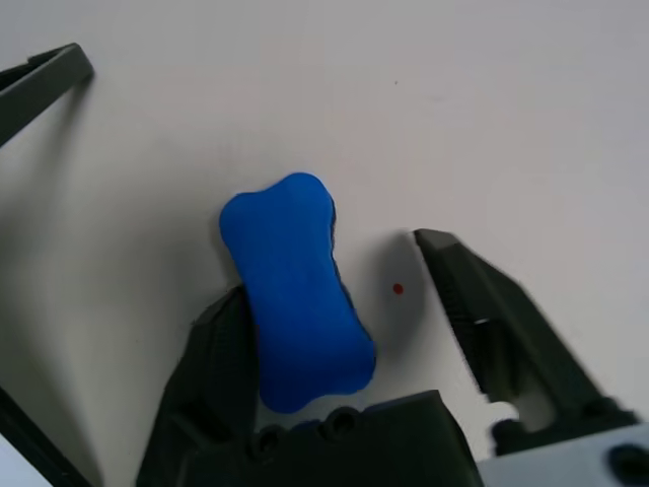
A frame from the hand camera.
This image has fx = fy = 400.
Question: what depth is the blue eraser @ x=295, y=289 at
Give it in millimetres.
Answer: 130 millimetres

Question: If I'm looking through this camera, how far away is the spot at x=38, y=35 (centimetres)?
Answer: 13.2 centimetres

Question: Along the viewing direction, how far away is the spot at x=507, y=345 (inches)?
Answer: 3.6 inches

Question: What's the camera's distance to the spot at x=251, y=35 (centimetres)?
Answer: 13.4 centimetres

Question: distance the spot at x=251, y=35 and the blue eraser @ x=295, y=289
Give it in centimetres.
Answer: 8.7 centimetres

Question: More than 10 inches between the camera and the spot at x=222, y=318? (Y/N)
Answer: N

